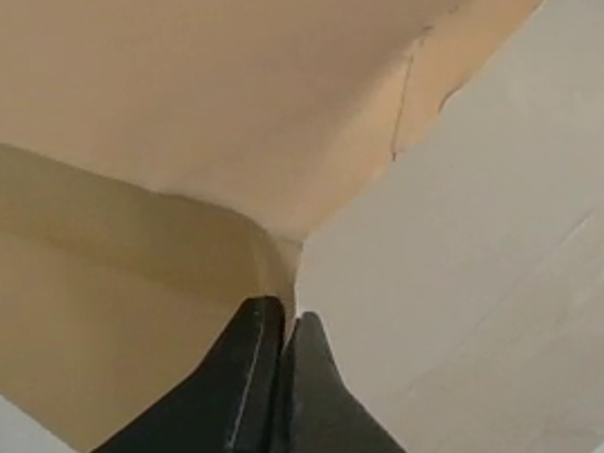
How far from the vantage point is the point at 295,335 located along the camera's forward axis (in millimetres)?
127

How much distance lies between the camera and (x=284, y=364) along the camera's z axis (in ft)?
0.376

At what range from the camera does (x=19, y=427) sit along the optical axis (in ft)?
1.336

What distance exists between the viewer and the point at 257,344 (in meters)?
0.122

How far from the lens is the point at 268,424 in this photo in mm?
95
